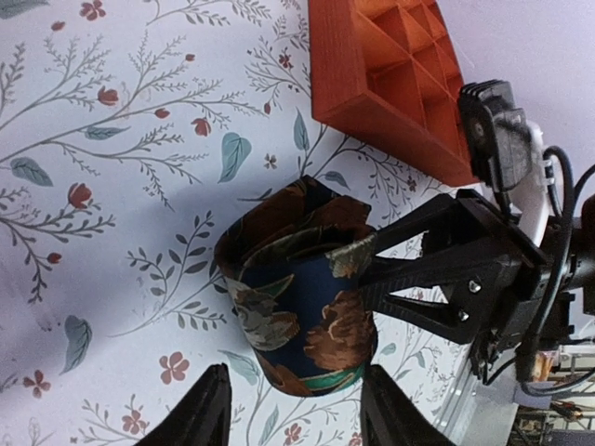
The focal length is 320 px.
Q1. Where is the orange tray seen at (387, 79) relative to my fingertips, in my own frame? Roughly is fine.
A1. right: 89 mm, up: 89 mm and forward: 252 mm

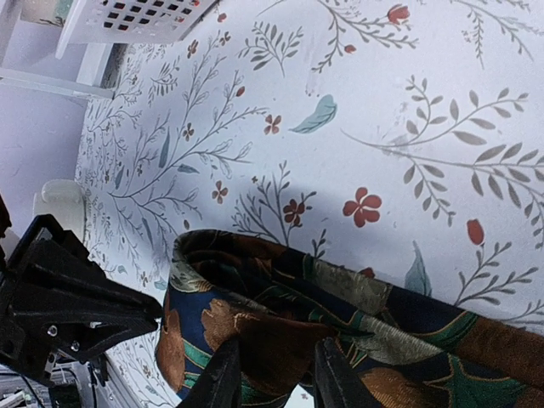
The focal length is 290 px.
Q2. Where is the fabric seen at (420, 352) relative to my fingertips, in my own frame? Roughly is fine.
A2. right: 53 mm, down: 2 mm and back: 6 mm

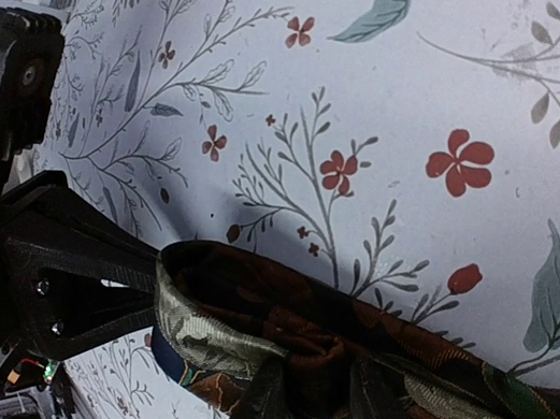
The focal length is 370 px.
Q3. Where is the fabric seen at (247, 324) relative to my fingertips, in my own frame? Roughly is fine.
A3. left: 19 mm, up: 11 mm and forward: 9 mm

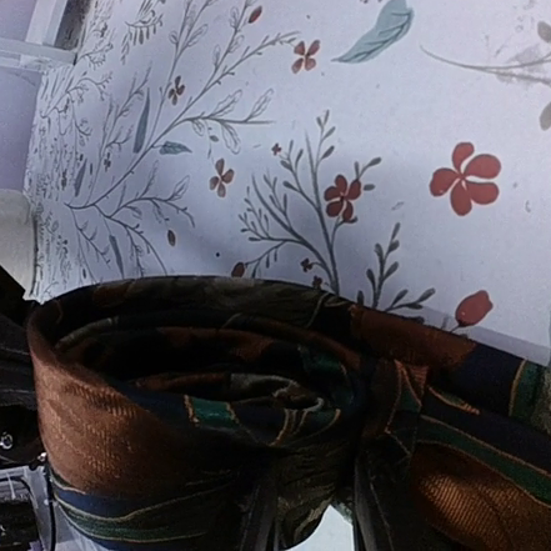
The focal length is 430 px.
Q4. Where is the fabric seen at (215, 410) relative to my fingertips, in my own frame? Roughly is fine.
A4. left: 18 mm, up: 30 mm and back: 10 mm

